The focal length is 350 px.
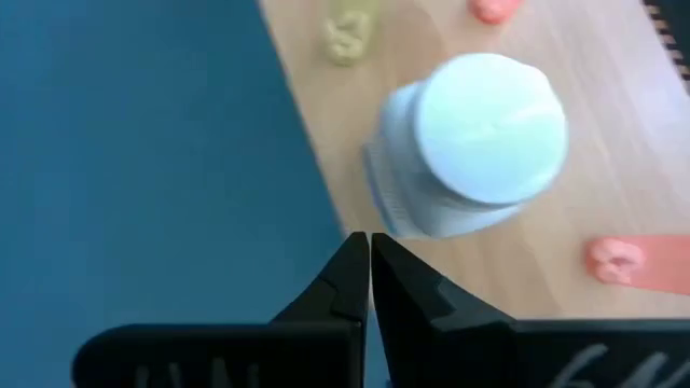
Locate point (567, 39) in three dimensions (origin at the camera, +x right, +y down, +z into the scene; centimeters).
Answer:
(11.9, -8.0, 18.2)

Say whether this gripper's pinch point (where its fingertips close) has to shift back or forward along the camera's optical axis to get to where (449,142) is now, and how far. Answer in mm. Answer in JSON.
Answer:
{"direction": "back", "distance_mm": 26}

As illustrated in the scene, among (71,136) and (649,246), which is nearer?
(649,246)

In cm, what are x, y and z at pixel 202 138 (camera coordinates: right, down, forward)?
(-12.5, -4.7, 31.3)

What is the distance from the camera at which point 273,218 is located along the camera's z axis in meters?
0.306

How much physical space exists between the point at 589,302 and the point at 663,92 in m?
0.117

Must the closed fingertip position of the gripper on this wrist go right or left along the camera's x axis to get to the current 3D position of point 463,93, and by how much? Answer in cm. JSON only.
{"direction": "right", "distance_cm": 1.9}

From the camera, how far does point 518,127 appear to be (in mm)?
83

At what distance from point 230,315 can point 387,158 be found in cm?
23.9

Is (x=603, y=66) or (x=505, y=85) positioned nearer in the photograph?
(x=505, y=85)

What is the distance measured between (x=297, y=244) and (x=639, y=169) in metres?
0.236

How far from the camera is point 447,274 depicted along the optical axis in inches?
6.32

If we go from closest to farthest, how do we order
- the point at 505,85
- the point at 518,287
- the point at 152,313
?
the point at 505,85, the point at 518,287, the point at 152,313

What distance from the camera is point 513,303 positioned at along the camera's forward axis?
16.0 cm

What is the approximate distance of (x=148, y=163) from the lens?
30.7cm

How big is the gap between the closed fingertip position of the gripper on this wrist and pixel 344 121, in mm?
80

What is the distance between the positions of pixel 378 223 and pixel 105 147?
27.4 cm

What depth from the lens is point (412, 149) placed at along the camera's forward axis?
3.55 inches

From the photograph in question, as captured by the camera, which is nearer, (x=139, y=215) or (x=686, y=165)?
(x=686, y=165)

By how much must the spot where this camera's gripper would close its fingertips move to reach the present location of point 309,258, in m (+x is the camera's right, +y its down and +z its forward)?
(-0.038, 0.039, 0.193)

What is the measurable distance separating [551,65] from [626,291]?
117mm

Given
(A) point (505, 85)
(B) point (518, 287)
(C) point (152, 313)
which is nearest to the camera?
(A) point (505, 85)

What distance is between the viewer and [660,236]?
6.65 inches

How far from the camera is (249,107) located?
1.051 ft

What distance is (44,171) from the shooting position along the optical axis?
0.983 ft

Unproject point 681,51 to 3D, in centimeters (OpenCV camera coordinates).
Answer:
(18.1, -7.4, 18.5)

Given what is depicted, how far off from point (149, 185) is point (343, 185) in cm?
21.9
